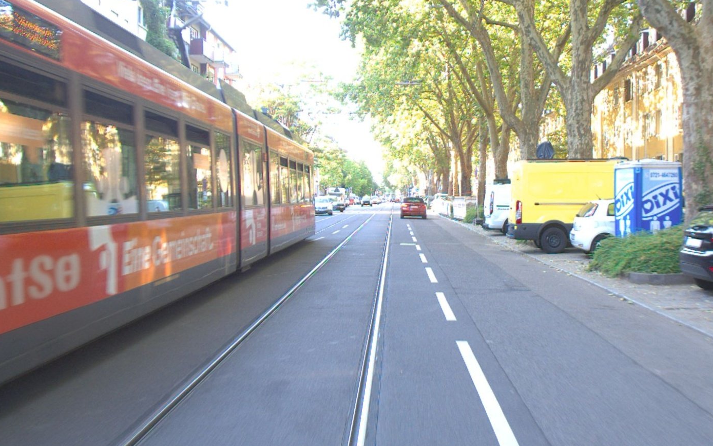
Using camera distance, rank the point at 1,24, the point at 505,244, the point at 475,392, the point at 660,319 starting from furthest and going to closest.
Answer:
the point at 505,244, the point at 660,319, the point at 475,392, the point at 1,24

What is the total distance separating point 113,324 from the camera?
7925 mm

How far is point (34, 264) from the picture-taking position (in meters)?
6.23

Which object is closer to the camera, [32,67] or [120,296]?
[32,67]

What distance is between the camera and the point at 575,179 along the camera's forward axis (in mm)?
22815

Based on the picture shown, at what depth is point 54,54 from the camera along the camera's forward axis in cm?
679

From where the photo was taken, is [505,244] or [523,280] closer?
[523,280]

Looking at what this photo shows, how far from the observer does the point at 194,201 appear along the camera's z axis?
36.4ft

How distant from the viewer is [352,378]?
24.1ft

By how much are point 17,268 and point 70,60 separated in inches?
76.6

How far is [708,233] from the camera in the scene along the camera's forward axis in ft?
40.6

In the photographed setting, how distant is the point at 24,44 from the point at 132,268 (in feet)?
9.14

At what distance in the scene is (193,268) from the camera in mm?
11025

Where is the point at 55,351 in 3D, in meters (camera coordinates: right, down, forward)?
(-2.36, 0.96, 6.72)

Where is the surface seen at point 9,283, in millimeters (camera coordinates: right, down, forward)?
(-2359, 389, 5845)

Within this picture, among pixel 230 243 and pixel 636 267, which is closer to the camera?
pixel 230 243

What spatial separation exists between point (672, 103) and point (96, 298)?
48.6 m

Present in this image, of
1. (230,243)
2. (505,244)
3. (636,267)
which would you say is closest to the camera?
(230,243)

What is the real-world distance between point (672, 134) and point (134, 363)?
4780 cm

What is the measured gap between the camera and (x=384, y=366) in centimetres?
770

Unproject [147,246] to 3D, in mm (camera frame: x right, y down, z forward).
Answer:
(-2213, 235, 9008)

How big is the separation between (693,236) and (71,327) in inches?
386

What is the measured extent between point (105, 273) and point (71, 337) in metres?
0.89
